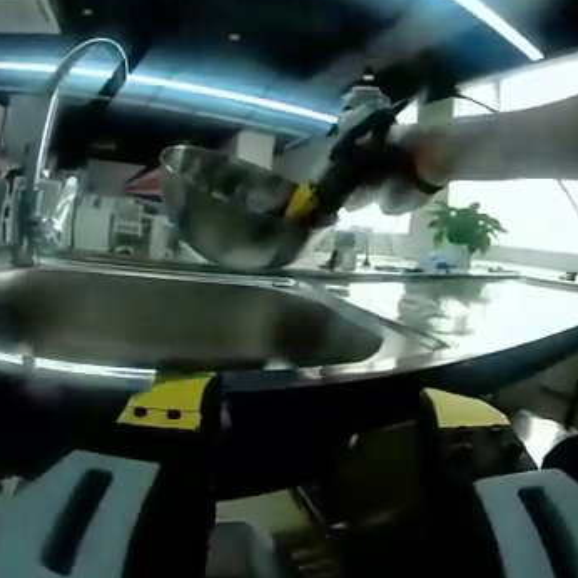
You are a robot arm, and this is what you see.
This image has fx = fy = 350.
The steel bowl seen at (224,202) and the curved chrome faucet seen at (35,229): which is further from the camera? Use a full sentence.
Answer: Between the steel bowl seen at (224,202) and the curved chrome faucet seen at (35,229), the more distant from the lens is the curved chrome faucet.
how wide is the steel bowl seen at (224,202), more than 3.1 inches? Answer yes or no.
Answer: Yes.
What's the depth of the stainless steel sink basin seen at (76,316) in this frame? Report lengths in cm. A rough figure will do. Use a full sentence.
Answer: The stainless steel sink basin seen at (76,316) lies at roughly 40 centimetres from the camera.
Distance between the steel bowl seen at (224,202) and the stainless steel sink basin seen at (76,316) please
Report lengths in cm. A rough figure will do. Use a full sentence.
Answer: Between the steel bowl seen at (224,202) and the stainless steel sink basin seen at (76,316), the distance is 30 centimetres.
